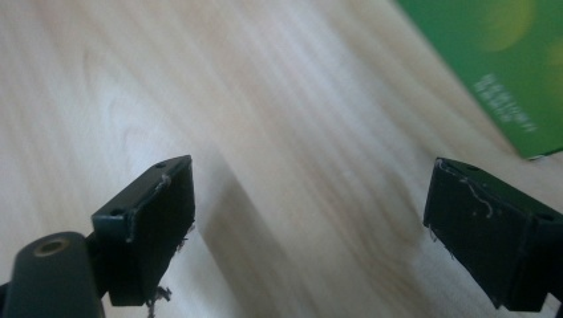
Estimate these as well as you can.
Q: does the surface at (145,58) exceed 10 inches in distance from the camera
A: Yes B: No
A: B
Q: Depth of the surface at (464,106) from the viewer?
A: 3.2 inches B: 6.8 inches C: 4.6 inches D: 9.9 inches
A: C
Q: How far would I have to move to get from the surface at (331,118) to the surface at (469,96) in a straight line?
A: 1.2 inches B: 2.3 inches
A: B
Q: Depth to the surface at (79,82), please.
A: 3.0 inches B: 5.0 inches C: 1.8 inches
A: B
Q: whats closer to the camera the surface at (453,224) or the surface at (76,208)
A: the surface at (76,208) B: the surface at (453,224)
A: B
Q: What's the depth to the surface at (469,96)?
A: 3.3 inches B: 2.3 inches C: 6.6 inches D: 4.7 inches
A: D
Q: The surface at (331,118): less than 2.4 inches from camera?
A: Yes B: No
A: B
